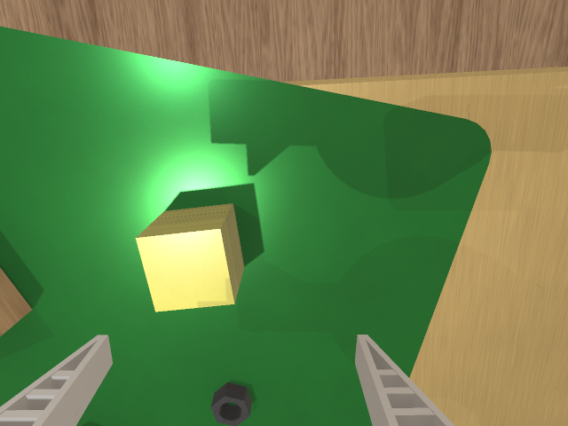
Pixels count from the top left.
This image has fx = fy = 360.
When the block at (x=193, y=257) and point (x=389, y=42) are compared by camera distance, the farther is point (x=389, y=42).
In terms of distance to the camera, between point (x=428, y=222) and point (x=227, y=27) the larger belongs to point (x=227, y=27).
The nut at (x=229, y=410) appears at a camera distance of 0.207 metres.
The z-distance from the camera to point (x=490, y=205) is 0.170 metres.
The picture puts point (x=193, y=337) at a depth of 0.196 metres.
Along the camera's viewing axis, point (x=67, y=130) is 0.161 metres out.
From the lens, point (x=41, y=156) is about 0.165 metres away.
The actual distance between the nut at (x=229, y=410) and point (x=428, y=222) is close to 0.152 metres.
